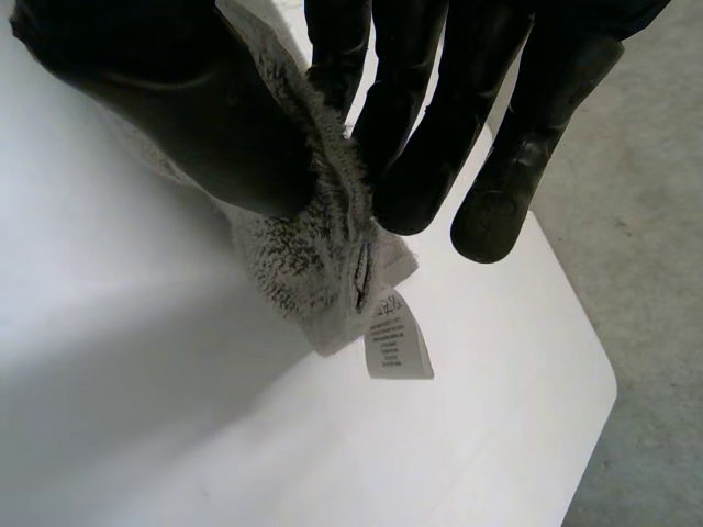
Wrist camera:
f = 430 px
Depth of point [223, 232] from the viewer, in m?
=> Depth: 0.310 m.
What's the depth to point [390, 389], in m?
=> 0.362 m from the camera.
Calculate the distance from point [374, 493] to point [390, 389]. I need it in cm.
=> Roughly 8.0 cm in a straight line.
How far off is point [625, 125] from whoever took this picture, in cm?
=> Depth: 60.5 cm.
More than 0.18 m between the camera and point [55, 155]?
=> Yes.
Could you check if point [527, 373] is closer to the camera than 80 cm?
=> Yes.
